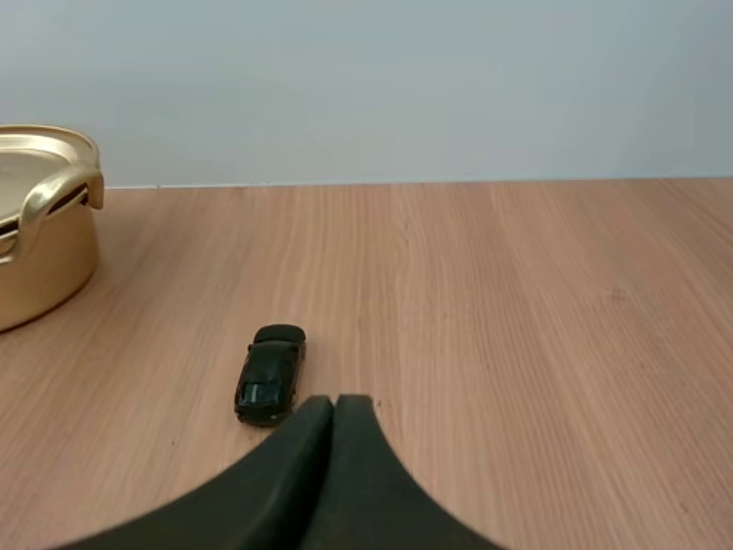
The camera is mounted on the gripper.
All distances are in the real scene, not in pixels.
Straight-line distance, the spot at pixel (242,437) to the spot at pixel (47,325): sixteen centimetres.
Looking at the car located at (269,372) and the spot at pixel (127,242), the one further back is the spot at pixel (127,242).
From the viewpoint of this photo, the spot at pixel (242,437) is twenty-seven centimetres away.
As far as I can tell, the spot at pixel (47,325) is thirty-four centimetres from the camera.
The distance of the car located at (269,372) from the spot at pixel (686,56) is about thirty-nine centimetres.
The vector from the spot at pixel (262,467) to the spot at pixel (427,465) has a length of nineteen centimetres.
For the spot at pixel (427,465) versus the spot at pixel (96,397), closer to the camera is the spot at pixel (427,465).
